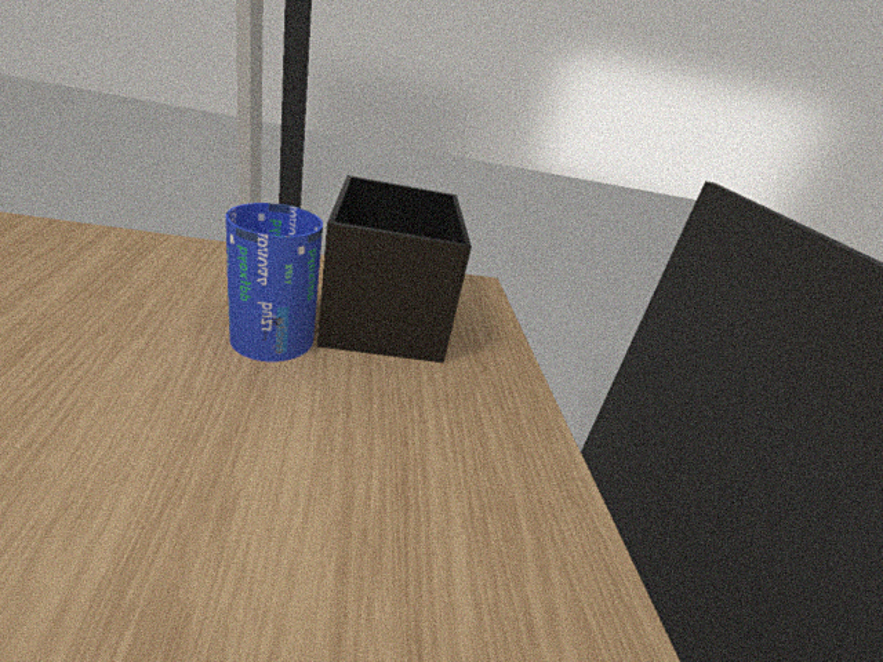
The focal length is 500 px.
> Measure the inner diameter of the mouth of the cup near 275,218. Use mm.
90 mm
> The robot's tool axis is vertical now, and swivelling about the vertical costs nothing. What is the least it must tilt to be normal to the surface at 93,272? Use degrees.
0 degrees
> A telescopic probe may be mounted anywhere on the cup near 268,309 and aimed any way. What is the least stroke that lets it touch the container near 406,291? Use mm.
5 mm
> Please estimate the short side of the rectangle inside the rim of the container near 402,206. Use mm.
141 mm
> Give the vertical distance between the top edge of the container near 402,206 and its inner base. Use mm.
148 mm
